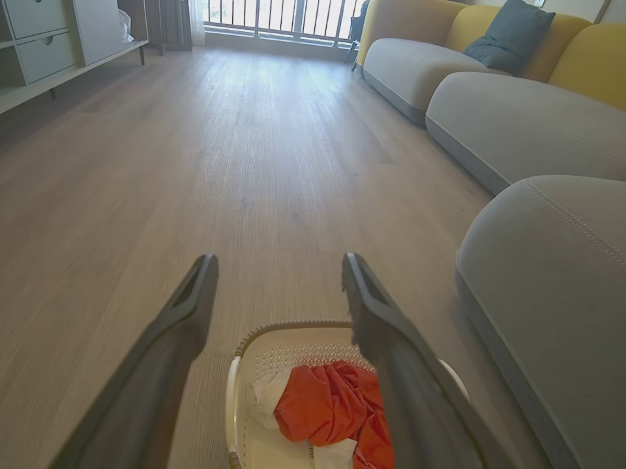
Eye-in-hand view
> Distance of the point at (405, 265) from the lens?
87.1 cm
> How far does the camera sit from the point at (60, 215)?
80.4 cm
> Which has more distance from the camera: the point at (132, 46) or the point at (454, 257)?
The point at (132, 46)
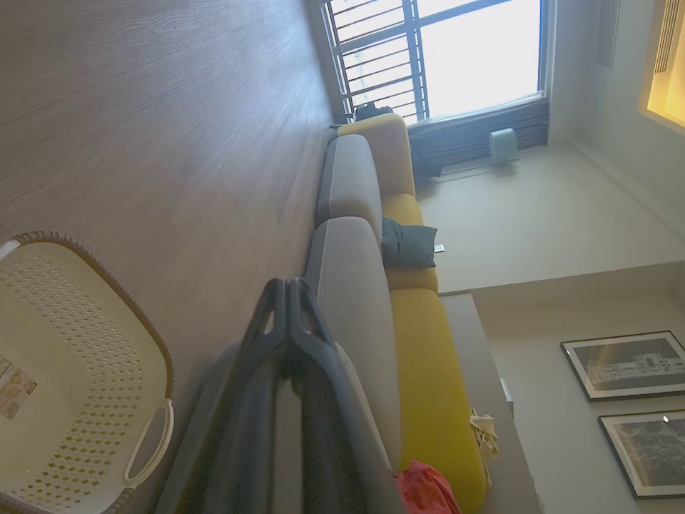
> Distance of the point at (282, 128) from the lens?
168.0 cm
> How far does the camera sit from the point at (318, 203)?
203.8 cm
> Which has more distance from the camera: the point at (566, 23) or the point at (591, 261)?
The point at (566, 23)
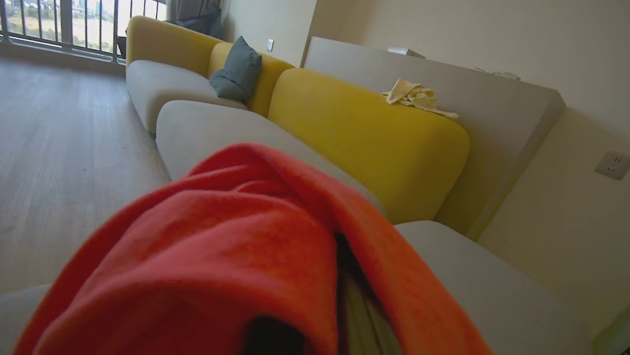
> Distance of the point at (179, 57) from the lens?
213.4 cm
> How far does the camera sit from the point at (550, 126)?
95.3 cm
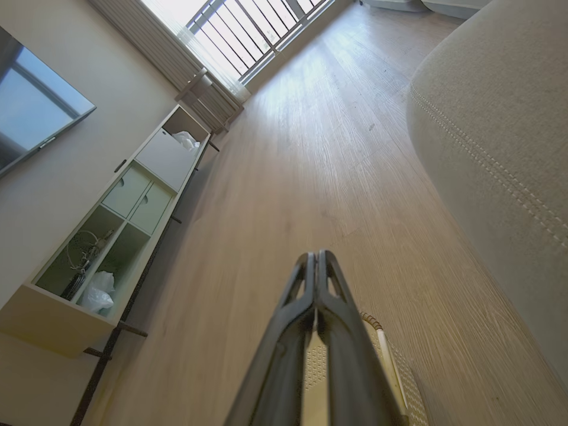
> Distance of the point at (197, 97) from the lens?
297.7 cm
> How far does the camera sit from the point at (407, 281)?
59.9 cm
